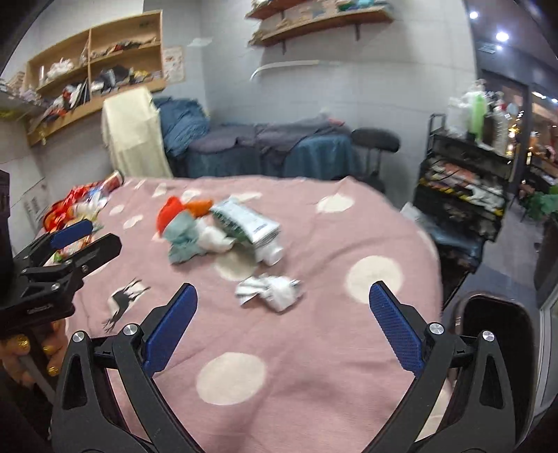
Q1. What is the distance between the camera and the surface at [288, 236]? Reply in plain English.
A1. The surface at [288, 236] appears at a camera distance of 32.7cm.

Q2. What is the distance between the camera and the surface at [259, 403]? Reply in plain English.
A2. The surface at [259, 403] appears at a camera distance of 12.9cm.

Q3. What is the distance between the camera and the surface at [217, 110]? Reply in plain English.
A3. The surface at [217, 110] appears at a camera distance of 248.1cm.

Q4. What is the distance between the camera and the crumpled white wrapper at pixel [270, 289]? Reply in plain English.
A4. The crumpled white wrapper at pixel [270, 289] appears at a camera distance of 24.8cm.

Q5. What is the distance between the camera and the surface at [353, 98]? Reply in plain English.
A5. The surface at [353, 98] appears at a camera distance of 118.3cm.

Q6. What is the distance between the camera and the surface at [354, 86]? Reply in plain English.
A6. The surface at [354, 86] appears at a camera distance of 113.3cm.

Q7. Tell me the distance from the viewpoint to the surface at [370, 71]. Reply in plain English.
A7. From where the picture was taken, the surface at [370, 71] is about 99.4cm away.

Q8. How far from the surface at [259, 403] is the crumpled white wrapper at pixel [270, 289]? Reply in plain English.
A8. distance from the crumpled white wrapper at pixel [270, 289] to the surface at [259, 403] is roughly 13.8cm

